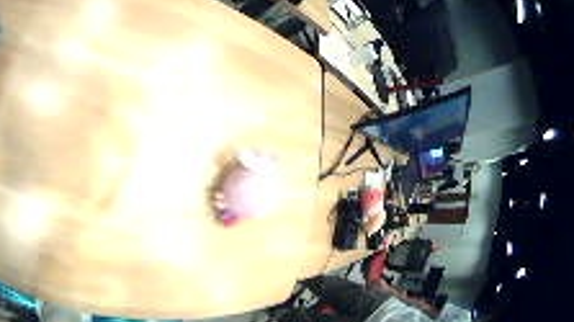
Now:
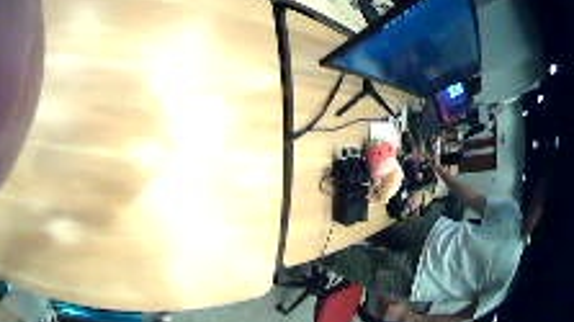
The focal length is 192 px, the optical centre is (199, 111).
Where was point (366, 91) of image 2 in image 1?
[367, 146]
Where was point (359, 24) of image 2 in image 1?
[371, 90]
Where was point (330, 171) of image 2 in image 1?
[335, 207]
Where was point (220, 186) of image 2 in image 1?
[276, 213]
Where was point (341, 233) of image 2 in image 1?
[336, 257]
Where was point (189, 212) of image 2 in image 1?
[254, 233]
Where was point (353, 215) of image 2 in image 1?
[347, 243]
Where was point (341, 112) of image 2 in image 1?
[349, 161]
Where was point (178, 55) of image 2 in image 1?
[262, 104]
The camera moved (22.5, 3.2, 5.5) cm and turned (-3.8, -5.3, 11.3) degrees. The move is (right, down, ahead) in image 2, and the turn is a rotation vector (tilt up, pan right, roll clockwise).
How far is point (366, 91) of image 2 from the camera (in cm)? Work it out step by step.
Match in image 1: (367, 146)
Lens distortion: too large to triangulate
Depth by eye ~ 54.9 cm
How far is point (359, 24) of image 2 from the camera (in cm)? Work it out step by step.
Match in image 1: (371, 90)
Lens distortion: too large to triangulate
Depth by eye ~ 65.6 cm
